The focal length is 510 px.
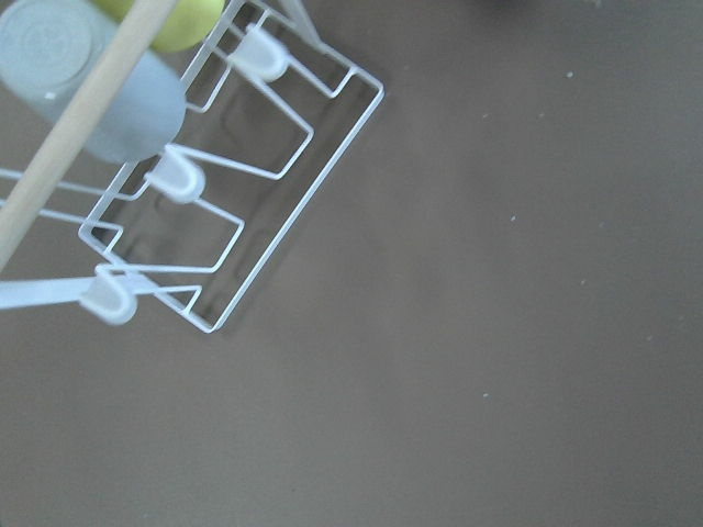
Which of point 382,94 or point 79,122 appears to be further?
point 382,94

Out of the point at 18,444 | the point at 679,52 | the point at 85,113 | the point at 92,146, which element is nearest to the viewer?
the point at 85,113

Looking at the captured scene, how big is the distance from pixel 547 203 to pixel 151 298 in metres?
0.31

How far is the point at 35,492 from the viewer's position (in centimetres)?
42.1

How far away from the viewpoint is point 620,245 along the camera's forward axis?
0.36m

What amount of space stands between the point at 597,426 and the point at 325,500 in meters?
0.21

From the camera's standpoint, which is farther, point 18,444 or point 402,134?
point 18,444

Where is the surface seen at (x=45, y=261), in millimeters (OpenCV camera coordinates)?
(-249, -4, 414)

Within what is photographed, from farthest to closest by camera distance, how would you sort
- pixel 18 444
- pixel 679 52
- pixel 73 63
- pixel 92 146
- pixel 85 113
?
pixel 18 444, pixel 679 52, pixel 92 146, pixel 73 63, pixel 85 113

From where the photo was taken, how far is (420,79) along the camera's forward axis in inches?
14.71

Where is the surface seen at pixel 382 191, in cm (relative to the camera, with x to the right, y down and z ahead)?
(2.3, -5.6, 37.9)

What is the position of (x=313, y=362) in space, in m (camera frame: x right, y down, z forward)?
(-0.029, 0.073, 0.389)

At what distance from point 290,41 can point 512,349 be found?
282 millimetres

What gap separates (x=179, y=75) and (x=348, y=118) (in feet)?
0.45

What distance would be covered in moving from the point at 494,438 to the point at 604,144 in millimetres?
225

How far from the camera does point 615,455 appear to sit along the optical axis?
1.196 feet

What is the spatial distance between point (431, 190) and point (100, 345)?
0.29 m

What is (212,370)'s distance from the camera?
399 mm

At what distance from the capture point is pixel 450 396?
37.7 cm

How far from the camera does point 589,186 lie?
361 mm

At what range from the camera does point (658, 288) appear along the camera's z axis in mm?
358

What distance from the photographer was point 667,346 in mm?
358

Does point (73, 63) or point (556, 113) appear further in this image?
point (556, 113)
